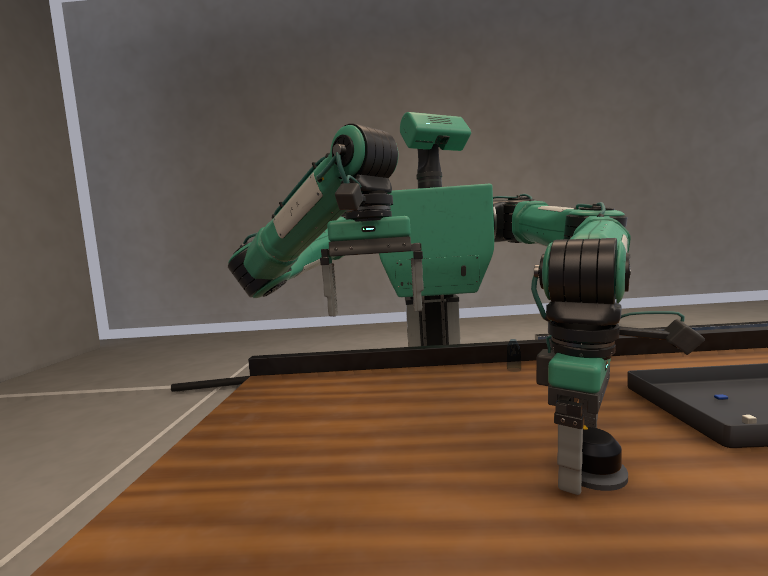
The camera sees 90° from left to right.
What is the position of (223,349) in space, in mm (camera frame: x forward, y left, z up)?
(4884, 2034, -779)

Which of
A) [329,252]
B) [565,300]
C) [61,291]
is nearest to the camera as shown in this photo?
[565,300]

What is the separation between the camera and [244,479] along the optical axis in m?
0.458

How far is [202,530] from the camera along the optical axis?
377 mm

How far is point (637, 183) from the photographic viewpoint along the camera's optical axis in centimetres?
640.0

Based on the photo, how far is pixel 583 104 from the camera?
20.632ft

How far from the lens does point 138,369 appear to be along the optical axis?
4229mm

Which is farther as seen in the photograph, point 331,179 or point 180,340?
point 180,340

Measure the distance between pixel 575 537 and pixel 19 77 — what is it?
6642 millimetres

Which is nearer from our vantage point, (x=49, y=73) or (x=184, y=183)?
(x=49, y=73)

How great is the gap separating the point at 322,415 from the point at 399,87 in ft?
22.044

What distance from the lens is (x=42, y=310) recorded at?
15.121ft

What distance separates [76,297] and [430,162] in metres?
5.835

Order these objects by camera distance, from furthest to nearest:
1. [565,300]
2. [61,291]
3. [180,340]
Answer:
[180,340] > [61,291] > [565,300]

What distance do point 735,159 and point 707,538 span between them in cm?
844.4

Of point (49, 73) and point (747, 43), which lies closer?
point (49, 73)

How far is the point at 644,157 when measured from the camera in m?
6.352

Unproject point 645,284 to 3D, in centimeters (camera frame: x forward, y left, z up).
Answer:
(657.7, -446.4, 6.0)

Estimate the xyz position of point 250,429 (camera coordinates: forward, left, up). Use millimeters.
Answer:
(589, 204, -216)

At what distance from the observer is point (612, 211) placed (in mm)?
686

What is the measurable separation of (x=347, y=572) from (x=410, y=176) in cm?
654.6

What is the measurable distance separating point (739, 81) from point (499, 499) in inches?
345.84

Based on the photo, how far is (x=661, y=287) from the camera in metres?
6.575
